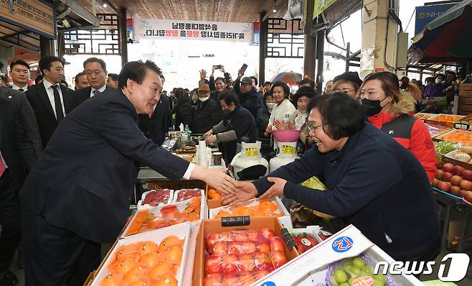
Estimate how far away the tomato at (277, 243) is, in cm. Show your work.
Edge pixels: (276, 236), (276, 251)
True size ≈ 7.2 cm
Apparent size = 251 - 236 = 15 px
Focal length ≈ 320 px
Distance = focal length · true size / apparent size = 320 · 7.2 / 15 = 153.6 cm
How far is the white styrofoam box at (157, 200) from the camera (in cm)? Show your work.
Edge pixels: (138, 201), (173, 196)
True size ≈ 25.8 cm
Apparent size = √((173 - 138)² + (201 - 196)²) = 35 px
Distance = focal length · true size / apparent size = 320 · 25.8 / 35 = 235.9 cm
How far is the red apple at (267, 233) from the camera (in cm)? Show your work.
Edge pixels: (260, 233), (274, 233)
True size ≈ 7.2 cm
Apparent size = 274 - 260 = 14 px
Distance = focal length · true size / apparent size = 320 · 7.2 / 14 = 164.6 cm
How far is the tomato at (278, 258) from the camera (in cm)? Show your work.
Edge pixels: (273, 251), (279, 267)
True size ≈ 7.7 cm
Apparent size = √((279 - 273)² + (267 - 251)²) = 17 px
Distance = focal length · true size / apparent size = 320 · 7.7 / 17 = 144.9 cm
